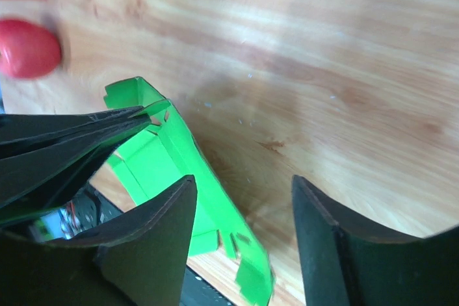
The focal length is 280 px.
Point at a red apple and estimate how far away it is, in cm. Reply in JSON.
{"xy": [23, 47], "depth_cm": 33.4}
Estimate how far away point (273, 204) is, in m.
0.247
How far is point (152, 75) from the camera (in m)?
0.290
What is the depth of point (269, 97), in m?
0.220
